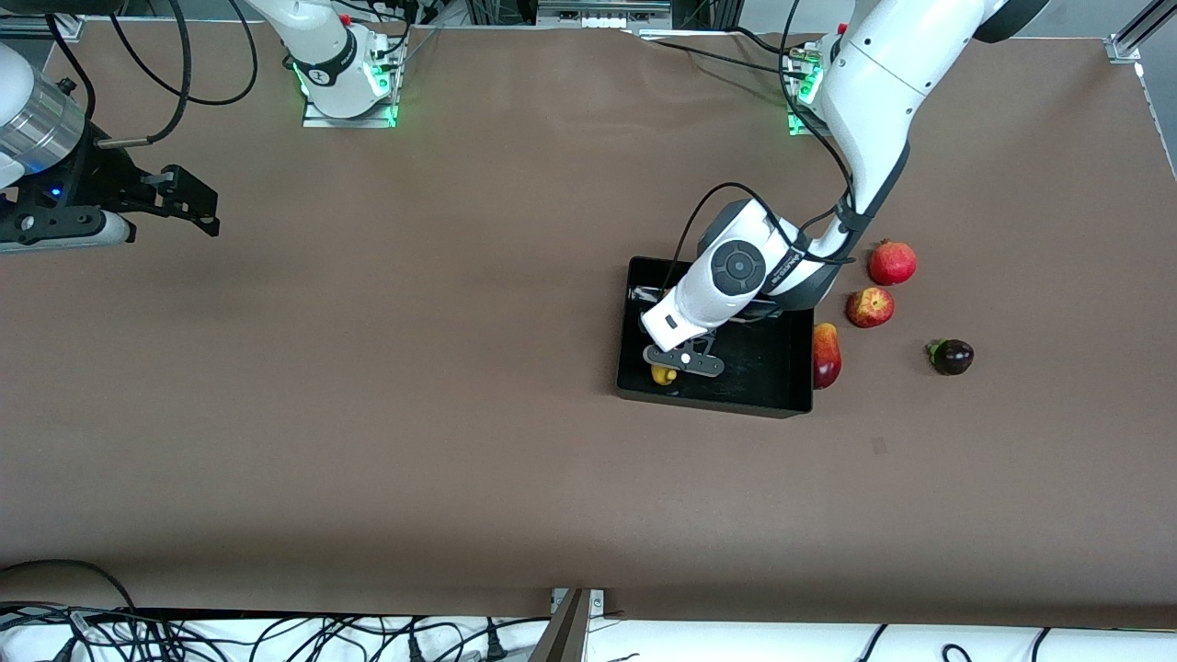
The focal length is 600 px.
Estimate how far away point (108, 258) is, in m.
1.161
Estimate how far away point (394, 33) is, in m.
1.328
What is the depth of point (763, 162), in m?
1.226
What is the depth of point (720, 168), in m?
1.228
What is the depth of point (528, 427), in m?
1.054
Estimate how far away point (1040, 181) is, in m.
1.215
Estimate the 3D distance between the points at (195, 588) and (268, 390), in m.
0.334
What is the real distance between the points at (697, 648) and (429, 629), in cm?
42.7
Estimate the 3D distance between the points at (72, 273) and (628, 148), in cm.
110.3
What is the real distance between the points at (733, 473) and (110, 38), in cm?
161.0
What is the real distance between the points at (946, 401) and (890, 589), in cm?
34.4
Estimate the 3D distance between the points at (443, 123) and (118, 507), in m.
0.916
